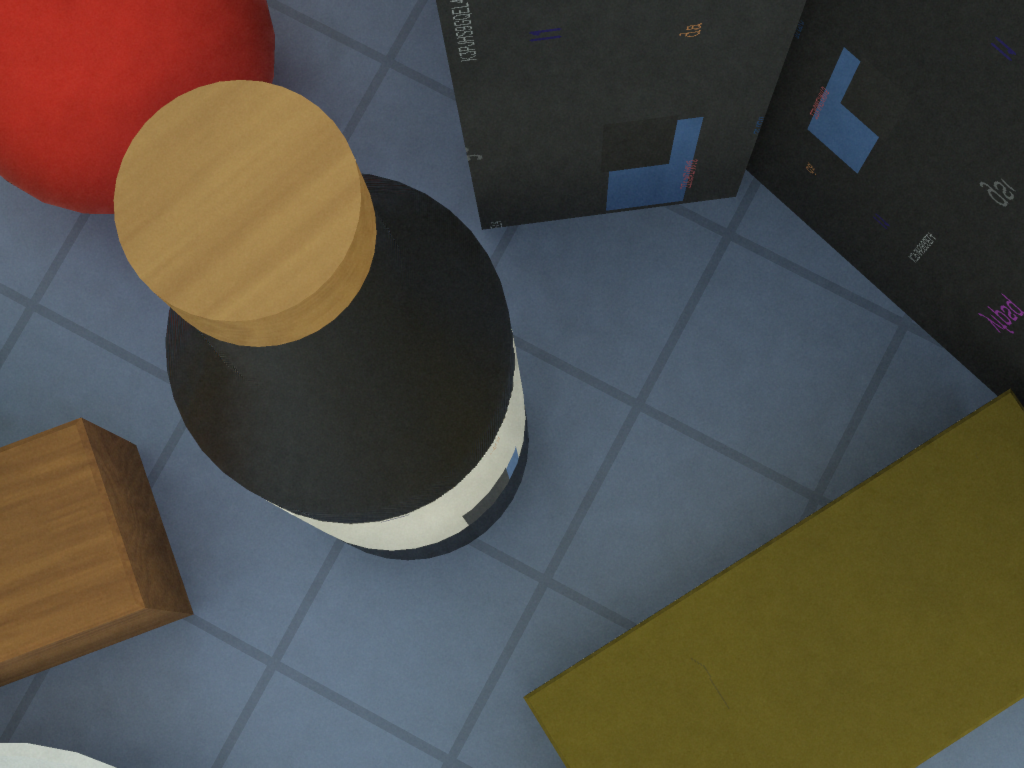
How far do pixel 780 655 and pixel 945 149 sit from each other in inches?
4.68

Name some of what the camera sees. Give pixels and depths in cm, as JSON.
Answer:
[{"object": "bottle", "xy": [324, 323], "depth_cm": 22.5}]

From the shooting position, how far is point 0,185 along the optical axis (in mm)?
453

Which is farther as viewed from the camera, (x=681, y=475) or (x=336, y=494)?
(x=681, y=475)

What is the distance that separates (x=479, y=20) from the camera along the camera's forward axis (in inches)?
11.94

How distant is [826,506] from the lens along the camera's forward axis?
1.290 ft

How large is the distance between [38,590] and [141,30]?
4.91 inches

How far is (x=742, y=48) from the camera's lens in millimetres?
335

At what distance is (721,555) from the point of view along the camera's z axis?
1.418ft

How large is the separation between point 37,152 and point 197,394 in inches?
5.28

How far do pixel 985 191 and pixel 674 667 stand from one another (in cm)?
12.4

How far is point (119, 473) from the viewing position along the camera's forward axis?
408 millimetres

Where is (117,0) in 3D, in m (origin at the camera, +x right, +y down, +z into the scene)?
(-0.086, -0.084, 0.384)

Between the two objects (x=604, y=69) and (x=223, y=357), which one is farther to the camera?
(x=604, y=69)

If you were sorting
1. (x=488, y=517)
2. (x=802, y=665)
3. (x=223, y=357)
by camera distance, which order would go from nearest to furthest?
(x=223, y=357), (x=802, y=665), (x=488, y=517)

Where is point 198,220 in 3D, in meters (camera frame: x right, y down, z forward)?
(-0.038, -0.020, 0.211)

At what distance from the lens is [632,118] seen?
0.370 m

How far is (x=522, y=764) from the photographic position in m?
0.426
